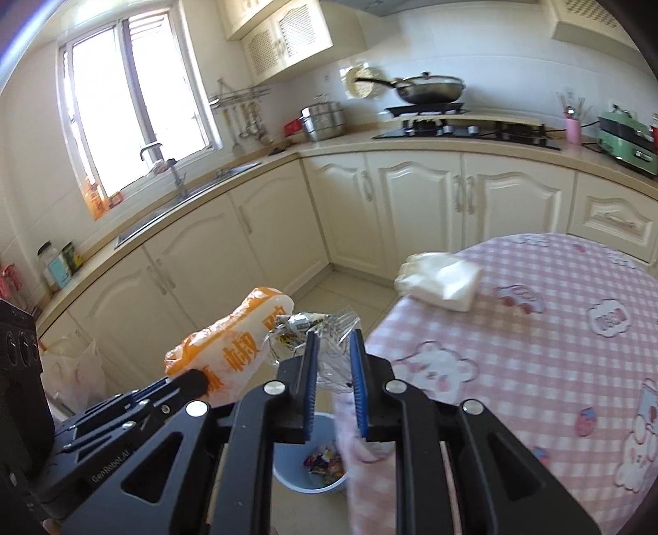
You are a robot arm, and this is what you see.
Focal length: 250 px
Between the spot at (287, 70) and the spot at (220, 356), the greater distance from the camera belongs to the spot at (287, 70).
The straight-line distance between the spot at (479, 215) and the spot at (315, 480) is 107 centimeters.
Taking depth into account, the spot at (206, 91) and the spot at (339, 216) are 123 centimeters apart.
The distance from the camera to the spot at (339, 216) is 129 centimeters.
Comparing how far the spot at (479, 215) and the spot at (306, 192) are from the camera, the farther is the spot at (306, 192).
